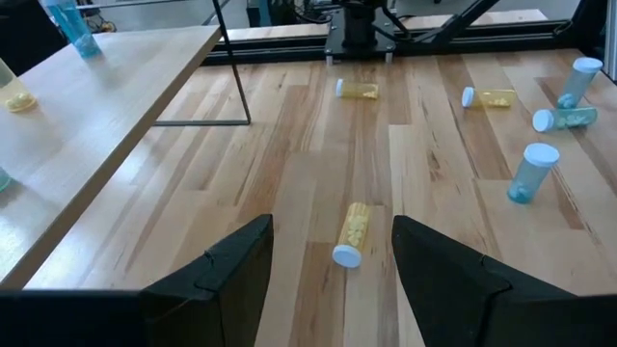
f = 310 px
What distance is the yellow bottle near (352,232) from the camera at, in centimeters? 31.2
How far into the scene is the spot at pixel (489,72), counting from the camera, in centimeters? 48.6
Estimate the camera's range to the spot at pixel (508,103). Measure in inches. 16.6
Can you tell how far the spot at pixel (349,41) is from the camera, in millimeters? 555
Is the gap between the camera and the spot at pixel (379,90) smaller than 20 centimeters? nope
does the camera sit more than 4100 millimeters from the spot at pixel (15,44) nope
